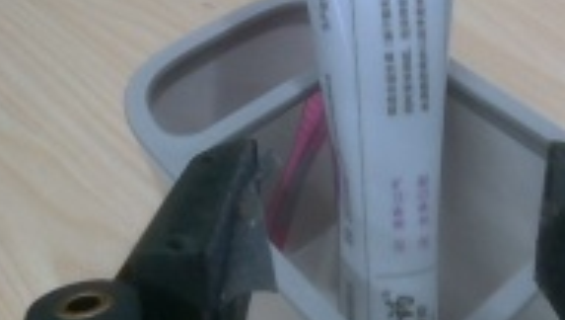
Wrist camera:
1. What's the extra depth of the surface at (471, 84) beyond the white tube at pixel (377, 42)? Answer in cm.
2.7 centimetres
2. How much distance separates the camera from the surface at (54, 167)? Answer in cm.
31.1 centimetres
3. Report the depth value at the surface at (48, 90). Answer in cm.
34.5 centimetres
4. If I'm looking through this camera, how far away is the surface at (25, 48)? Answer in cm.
36.8 centimetres
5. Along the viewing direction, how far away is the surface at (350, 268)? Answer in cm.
17.2 centimetres
